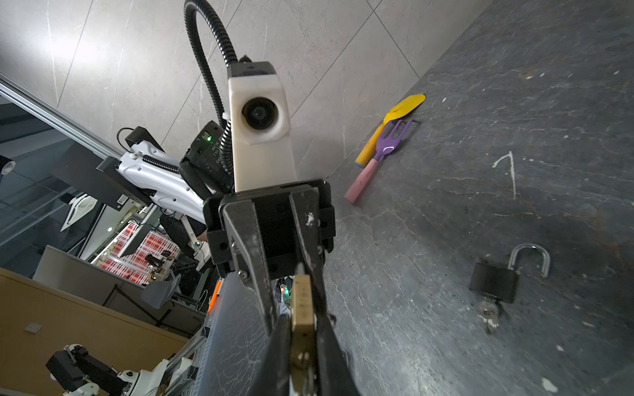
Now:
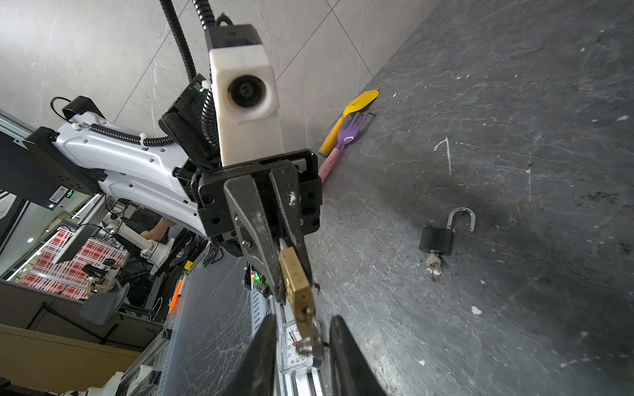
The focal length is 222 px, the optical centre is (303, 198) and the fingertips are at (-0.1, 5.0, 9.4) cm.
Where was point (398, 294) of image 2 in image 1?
[440, 340]
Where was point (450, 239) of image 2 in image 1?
[512, 283]
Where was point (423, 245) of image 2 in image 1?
[474, 284]
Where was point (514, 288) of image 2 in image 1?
[611, 368]
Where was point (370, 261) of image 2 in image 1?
[408, 293]
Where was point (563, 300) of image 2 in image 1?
out of view
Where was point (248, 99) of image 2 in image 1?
[261, 121]
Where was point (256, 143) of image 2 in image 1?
[268, 164]
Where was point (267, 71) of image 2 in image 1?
[279, 93]
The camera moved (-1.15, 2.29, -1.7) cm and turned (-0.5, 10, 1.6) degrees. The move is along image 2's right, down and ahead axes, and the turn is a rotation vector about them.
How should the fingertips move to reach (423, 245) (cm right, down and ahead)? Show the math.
In image 1: (474, 284)
Lens distortion: small
Without the rotation = (474, 284) rotated by (0.5, -10, -1.6) degrees = (421, 269)
Shift in y = 269 - 245 = 24 px
Pixels from centre = 269 - 198 = 71 px
Depth = (focal length * move down - pixels from centre * move ahead) / shift = (222 * 2.29 - 71 * (-1.7)) / 24 = (508.38 - (-120.7)) / 24 = 629.08 / 24 = 26.2 cm
Right of the camera ≈ 14.2 cm
Down from the camera ≈ 5.2 cm
From the fingertips = (right, down, depth) - fingertips = (14.2, 5.2, 26.2) - (-0.1, 5.0, 9.4) = (14.3, 0.2, 16.8) cm
Between the fingers? no
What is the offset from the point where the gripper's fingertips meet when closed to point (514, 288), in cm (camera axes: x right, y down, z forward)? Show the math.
In image 1: (611, 368)
Lens distortion: small, but non-square pixels can throw off triangulation
Estimated depth ≈ 20.2 cm
Right of the camera ≈ 19.4 cm
Down from the camera ≈ 7.7 cm
From the fingertips = (right, down, depth) - fingertips = (19.4, 7.7, 20.2) - (-0.1, 5.0, 9.4) = (19.5, 2.7, 10.8) cm
Between the fingers? no
